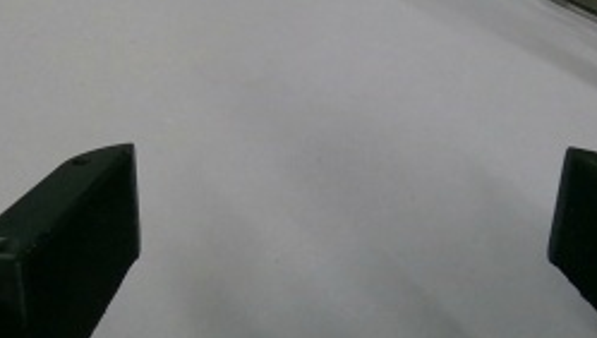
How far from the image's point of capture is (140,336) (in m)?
0.129

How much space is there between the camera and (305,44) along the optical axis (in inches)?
7.24

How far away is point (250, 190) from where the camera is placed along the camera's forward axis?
0.150m

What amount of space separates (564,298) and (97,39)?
0.569ft

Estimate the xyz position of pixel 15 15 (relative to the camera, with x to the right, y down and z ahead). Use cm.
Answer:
(-11.4, -6.2, 20.4)

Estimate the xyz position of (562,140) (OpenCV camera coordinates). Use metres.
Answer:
(0.078, -0.009, 0.154)

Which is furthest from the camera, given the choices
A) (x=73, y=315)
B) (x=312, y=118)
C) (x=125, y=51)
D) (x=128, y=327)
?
(x=125, y=51)

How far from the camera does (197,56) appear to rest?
0.604 feet

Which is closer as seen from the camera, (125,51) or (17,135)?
(17,135)

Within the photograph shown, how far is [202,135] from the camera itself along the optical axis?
0.534 ft

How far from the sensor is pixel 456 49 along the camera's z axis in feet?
0.586

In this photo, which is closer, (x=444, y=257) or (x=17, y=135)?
(x=444, y=257)

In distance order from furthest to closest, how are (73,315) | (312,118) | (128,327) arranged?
(312,118) > (128,327) > (73,315)

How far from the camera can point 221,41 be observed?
0.616ft

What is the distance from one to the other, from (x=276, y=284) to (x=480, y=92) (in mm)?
89

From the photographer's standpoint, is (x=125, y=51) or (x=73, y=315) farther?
(x=125, y=51)

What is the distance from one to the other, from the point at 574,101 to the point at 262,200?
4.00 inches

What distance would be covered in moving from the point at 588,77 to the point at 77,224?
0.162 m

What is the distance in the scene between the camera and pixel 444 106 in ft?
0.538

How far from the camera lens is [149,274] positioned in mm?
138

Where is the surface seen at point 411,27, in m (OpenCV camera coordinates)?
(0.041, -0.051, 0.186)

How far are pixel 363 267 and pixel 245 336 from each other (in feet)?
0.110

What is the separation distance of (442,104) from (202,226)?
0.083m
